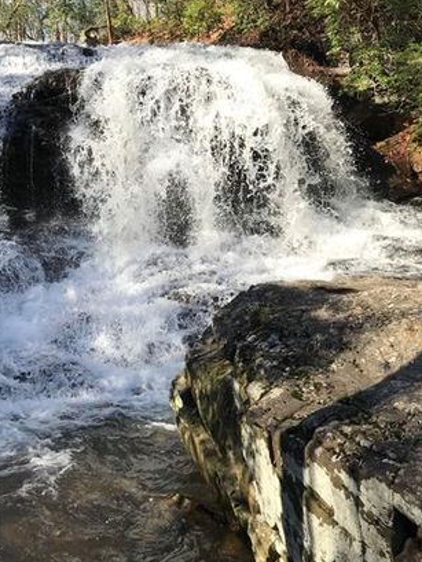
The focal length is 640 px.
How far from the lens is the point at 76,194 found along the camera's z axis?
35.9ft

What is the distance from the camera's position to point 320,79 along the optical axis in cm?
1234

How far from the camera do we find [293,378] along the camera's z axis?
3.54 meters

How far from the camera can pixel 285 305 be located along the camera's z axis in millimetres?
4418

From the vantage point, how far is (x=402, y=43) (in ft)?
36.9

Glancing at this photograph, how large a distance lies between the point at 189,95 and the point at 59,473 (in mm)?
7954

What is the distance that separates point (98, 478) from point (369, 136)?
8.86 m

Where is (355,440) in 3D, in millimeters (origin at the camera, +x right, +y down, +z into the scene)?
(609, 674, 2801)

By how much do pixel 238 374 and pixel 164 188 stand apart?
7.02 meters

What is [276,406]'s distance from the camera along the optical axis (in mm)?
3343

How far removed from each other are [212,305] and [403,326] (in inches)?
150

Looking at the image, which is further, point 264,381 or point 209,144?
point 209,144

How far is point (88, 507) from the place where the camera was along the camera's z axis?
4.47 meters

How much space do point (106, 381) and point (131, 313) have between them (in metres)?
1.11

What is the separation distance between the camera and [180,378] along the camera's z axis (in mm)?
4899

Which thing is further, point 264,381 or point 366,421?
point 264,381

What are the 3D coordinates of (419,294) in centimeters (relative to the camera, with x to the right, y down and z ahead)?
(135, 8, 424)

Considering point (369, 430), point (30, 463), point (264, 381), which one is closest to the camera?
point (369, 430)

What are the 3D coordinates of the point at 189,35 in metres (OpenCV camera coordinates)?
(-0.61, -6.93, 17.63)

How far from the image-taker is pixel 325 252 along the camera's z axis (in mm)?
9251

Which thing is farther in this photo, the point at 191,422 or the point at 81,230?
the point at 81,230

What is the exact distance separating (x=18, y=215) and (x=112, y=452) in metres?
6.46

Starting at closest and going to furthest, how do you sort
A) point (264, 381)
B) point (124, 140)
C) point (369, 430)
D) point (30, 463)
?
point (369, 430)
point (264, 381)
point (30, 463)
point (124, 140)
